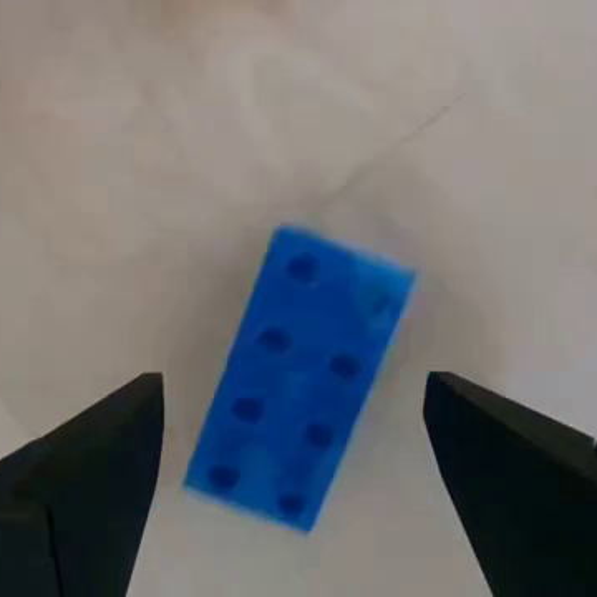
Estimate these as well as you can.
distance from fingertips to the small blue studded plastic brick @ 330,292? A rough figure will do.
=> 2 cm
